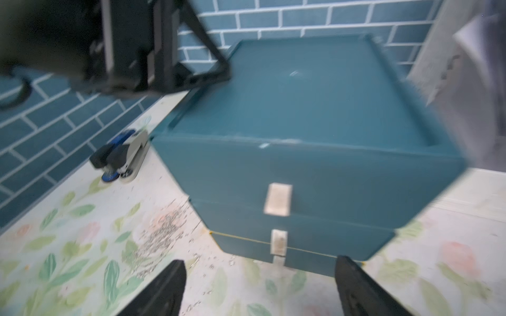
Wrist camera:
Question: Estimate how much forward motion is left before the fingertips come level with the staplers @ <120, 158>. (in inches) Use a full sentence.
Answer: In the pointing direction, the distance still to close between the jaws and the staplers @ <120, 158> is 11.5 in.

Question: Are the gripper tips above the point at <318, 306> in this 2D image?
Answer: Yes.

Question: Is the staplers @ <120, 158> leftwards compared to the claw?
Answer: Yes

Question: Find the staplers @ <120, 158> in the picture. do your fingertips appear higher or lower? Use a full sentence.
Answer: The fingertips are lower in the picture.

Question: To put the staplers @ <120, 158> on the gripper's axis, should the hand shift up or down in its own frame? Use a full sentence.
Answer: In the end effector's frame, the vertical direction toward the staplers @ <120, 158> is down.

